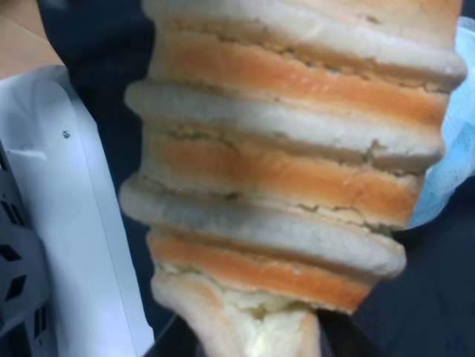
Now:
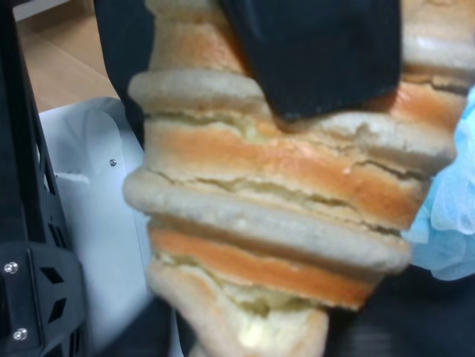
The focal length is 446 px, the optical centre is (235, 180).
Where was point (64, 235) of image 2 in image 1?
[21, 212]
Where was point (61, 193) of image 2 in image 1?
[14, 169]
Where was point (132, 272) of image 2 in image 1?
[95, 246]
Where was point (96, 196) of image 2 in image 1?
[51, 171]
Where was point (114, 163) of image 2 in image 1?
[68, 135]
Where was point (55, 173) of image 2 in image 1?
[6, 149]
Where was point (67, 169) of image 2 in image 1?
[19, 143]
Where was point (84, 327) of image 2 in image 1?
[50, 304]
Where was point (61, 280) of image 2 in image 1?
[19, 258]
